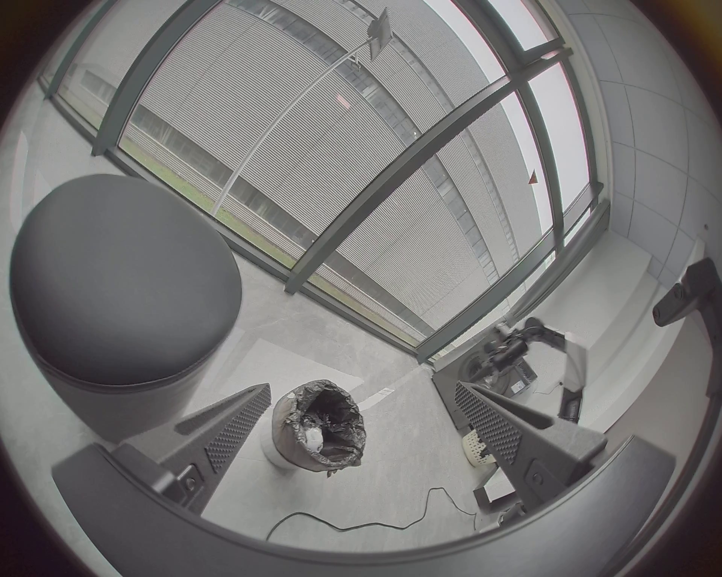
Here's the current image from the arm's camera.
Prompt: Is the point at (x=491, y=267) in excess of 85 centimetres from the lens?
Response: Yes

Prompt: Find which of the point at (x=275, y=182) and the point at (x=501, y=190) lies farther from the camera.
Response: The point at (x=501, y=190)

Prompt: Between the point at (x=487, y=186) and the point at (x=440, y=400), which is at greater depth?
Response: The point at (x=440, y=400)

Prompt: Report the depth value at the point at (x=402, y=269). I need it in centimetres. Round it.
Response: 129 centimetres

